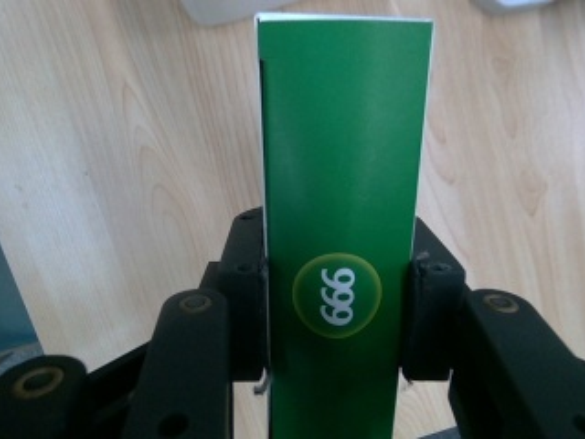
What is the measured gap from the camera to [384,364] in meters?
0.09

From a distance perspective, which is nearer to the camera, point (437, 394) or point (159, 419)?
point (159, 419)

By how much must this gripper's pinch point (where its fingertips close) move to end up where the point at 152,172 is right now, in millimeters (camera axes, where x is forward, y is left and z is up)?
(187, 114, 42)

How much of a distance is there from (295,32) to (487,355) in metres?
0.06

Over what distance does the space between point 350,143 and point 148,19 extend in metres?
0.27

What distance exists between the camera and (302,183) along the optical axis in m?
0.07

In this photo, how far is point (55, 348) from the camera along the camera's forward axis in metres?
0.31

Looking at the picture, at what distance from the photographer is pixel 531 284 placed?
0.34 m

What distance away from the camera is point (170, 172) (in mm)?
301

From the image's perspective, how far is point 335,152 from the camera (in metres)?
0.07

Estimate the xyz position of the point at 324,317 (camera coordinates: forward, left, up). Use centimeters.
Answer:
(8.3, -0.7, -2.0)

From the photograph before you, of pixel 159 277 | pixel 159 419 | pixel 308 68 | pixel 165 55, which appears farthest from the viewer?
pixel 159 277

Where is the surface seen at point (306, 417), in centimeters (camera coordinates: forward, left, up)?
(9.0, -0.3, -4.5)

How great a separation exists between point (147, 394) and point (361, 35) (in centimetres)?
6.4

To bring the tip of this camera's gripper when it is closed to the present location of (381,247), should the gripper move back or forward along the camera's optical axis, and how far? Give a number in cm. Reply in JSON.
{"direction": "back", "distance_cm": 3.4}

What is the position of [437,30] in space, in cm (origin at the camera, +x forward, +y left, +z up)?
(29.9, -11.0, 14.3)

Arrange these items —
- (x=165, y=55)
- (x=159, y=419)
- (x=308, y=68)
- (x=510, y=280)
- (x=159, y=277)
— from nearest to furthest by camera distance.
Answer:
(x=159, y=419), (x=308, y=68), (x=165, y=55), (x=159, y=277), (x=510, y=280)

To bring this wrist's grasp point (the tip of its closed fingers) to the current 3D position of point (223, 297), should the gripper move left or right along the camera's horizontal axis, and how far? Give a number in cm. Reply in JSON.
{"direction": "left", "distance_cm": 2.1}

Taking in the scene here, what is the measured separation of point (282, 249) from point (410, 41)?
0.145ft

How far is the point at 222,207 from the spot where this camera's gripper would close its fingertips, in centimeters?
20.6

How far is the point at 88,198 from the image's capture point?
299mm

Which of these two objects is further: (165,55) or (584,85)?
(584,85)

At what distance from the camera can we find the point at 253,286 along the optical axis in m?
0.08

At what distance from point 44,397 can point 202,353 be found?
2.1 cm

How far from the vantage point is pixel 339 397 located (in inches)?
3.47

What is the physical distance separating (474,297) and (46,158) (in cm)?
31.2
